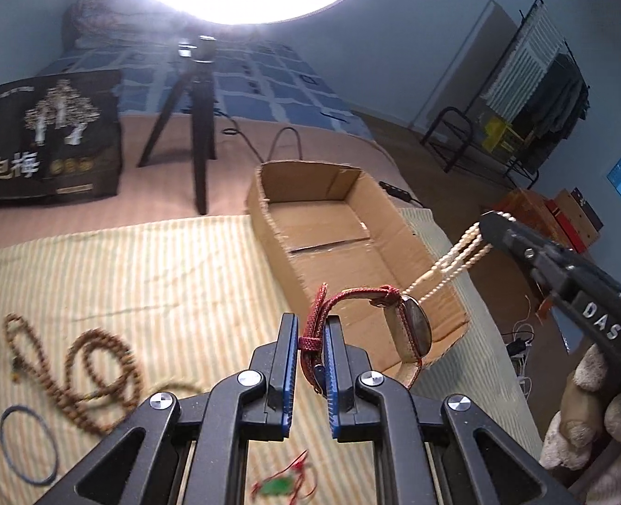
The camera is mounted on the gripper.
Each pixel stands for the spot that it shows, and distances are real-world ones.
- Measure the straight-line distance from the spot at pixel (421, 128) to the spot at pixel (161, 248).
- 2246mm.
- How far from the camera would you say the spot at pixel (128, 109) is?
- 402mm.
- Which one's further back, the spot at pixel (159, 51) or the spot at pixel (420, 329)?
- The spot at pixel (159, 51).
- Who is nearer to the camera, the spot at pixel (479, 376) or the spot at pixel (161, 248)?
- The spot at pixel (161, 248).
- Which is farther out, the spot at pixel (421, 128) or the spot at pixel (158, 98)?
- The spot at pixel (421, 128).
